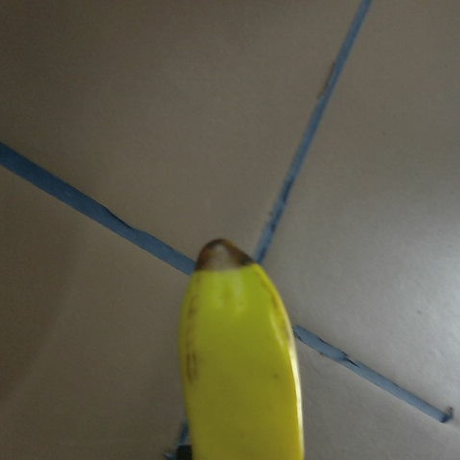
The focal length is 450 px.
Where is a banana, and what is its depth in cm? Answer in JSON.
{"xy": [237, 344], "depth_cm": 13.3}
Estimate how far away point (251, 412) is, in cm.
13.1
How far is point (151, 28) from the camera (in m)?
0.27
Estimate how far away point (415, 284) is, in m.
0.42
